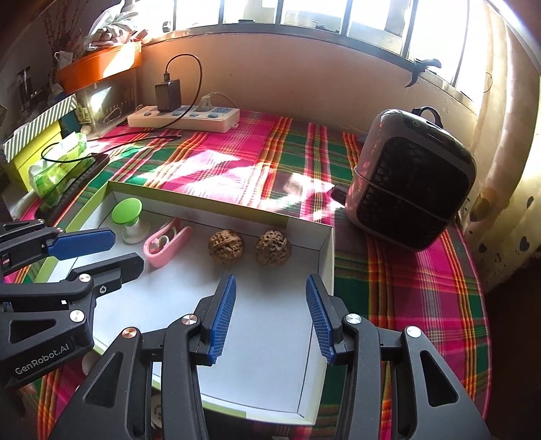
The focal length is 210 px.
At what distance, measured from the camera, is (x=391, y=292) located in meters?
0.167

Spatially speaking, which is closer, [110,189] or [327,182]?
[110,189]

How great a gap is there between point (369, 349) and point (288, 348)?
0.289 feet

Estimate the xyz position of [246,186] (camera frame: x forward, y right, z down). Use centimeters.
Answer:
(24.1, -2.6, -4.8)

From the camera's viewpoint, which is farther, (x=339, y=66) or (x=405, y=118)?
(x=339, y=66)

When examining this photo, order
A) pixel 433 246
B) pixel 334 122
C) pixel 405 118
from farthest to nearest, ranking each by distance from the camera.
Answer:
pixel 334 122 > pixel 433 246 > pixel 405 118

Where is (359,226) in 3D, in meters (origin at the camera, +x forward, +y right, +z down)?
(0.202, 0.094, -0.001)

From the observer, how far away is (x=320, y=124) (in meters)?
0.419

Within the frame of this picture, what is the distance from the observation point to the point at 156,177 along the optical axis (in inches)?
9.35

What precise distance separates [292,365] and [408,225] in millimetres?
162

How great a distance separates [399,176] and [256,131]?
273mm

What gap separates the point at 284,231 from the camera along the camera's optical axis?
0.583 feet

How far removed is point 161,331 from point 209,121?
0.341 meters

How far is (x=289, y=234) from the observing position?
0.587 feet

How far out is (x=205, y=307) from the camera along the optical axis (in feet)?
0.286

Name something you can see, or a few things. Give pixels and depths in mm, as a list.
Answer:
- pink clip (166,244): 159 mm
- shallow white box (257,219): 174 mm
- dark heater (413,178): 143 mm
- power strip (185,118): 323 mm

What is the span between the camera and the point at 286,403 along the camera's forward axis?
0.339ft

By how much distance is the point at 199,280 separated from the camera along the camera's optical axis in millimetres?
159
